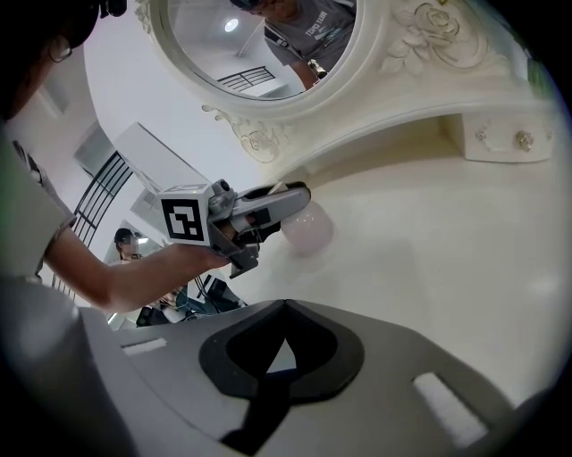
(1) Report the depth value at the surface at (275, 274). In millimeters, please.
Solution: 269
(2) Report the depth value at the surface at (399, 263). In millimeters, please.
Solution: 124
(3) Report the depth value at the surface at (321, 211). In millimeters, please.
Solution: 204
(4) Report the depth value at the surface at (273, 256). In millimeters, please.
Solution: 307
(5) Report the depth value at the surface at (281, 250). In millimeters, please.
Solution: 298
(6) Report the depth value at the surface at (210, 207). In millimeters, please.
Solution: 153
